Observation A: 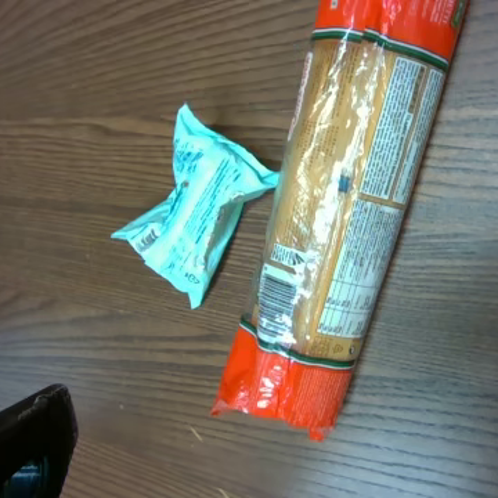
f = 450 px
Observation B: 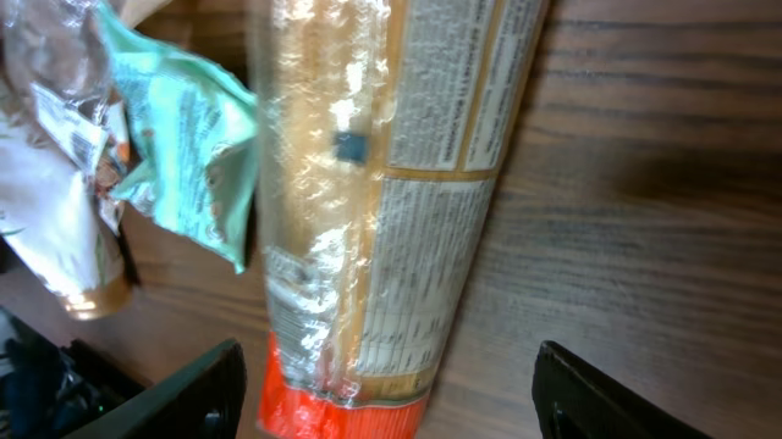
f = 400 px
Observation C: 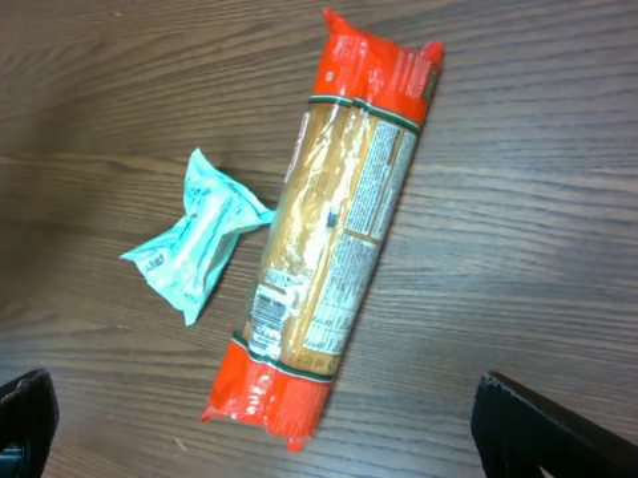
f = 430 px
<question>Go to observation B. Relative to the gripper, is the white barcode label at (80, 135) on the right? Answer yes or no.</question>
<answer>no</answer>
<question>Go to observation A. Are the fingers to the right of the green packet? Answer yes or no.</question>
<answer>yes</answer>
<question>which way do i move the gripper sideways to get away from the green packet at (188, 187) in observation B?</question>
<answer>right</answer>
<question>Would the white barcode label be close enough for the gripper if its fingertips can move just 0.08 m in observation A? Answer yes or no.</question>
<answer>no</answer>
